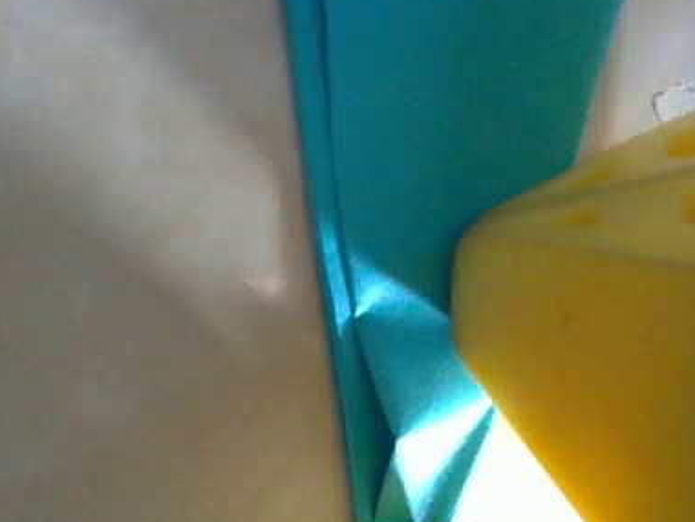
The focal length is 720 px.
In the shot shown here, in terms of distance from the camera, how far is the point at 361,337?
74 millimetres

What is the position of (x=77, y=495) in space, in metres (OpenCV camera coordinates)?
(-0.024, 0.021, 0.064)

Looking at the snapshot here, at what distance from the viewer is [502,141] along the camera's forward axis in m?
0.07

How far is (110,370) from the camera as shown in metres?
0.06

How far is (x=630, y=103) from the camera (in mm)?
84

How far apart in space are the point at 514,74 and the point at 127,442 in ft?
0.17

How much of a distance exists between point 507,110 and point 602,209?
0.64 inches

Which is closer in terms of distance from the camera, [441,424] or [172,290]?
[172,290]

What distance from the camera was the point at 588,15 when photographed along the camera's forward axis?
74mm

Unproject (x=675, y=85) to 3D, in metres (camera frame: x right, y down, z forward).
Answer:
(0.041, -0.022, 0.087)

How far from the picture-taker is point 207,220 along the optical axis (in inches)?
2.45

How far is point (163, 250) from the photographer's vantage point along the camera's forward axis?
6.1 centimetres

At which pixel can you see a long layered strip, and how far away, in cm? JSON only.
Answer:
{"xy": [452, 96], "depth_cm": 6.9}

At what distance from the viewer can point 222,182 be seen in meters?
0.06

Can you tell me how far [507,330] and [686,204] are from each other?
2.0 centimetres
